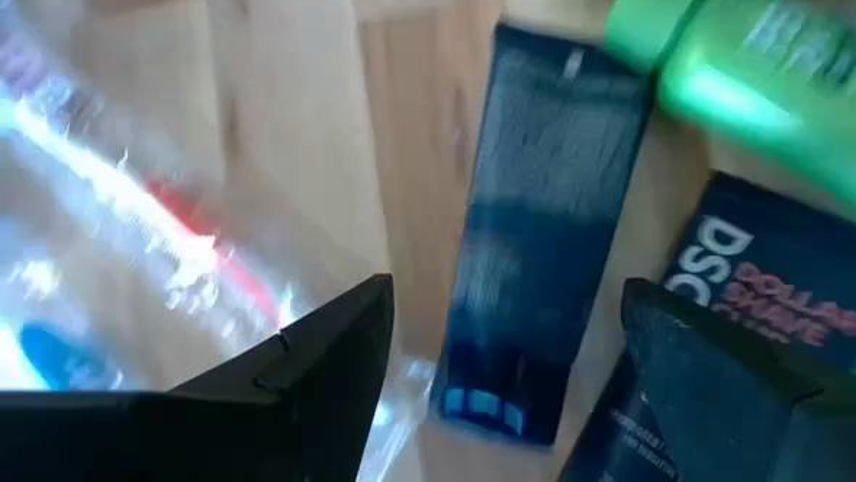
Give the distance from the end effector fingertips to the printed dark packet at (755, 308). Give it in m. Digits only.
0.052
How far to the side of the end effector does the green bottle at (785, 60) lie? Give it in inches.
right 2.1
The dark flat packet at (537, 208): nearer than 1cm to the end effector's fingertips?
no
